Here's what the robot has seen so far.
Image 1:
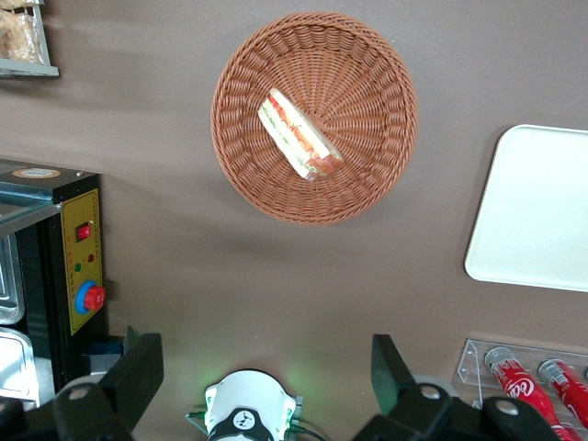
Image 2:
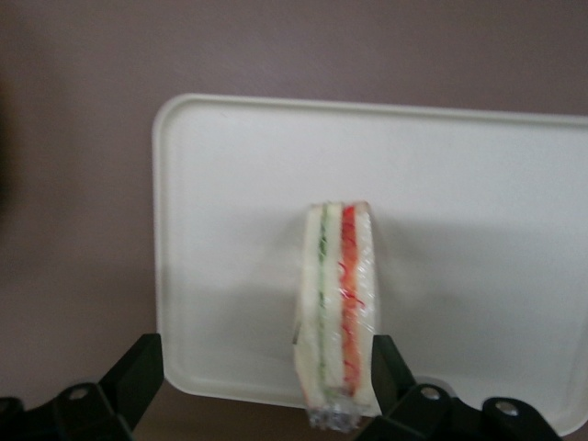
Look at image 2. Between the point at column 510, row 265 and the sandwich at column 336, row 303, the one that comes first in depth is the sandwich at column 336, row 303.
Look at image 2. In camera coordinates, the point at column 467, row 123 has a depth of 0.27 m.
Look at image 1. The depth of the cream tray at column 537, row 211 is 0.58 m.
